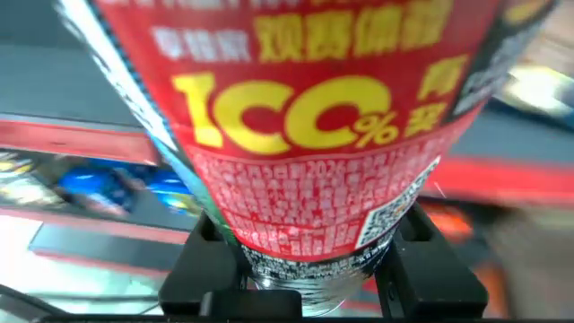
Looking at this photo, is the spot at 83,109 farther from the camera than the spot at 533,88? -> yep
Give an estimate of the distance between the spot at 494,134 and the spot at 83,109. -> 445 mm
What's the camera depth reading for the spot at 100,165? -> 652 mm
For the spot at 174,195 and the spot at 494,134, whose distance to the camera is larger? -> the spot at 174,195
